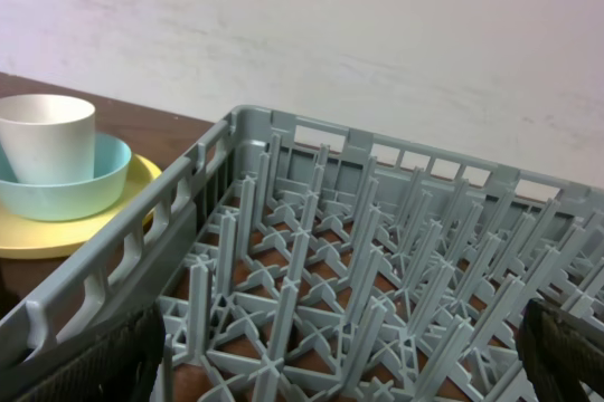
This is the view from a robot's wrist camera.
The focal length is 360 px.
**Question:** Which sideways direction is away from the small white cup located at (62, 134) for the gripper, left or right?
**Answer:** Right

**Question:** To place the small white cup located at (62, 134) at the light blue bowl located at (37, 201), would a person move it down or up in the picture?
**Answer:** Down

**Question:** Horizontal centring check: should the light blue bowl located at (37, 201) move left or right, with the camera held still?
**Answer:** Right

